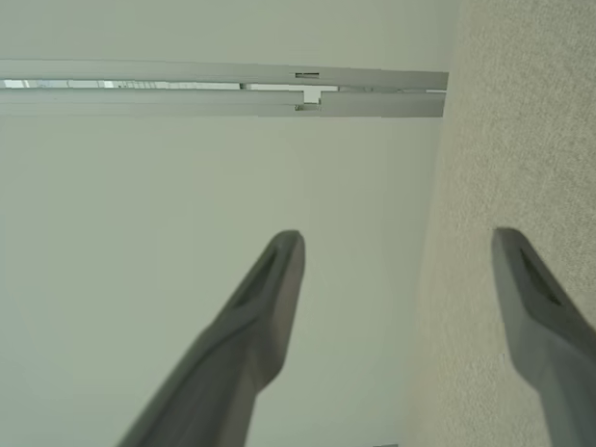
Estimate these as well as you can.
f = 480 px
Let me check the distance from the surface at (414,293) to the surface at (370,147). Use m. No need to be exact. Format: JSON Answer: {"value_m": 0.32}
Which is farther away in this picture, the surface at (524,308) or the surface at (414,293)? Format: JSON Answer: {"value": "surface at (414,293)"}
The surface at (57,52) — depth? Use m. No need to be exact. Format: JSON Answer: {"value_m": 0.67}
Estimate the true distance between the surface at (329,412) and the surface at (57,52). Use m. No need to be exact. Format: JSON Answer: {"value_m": 0.88}
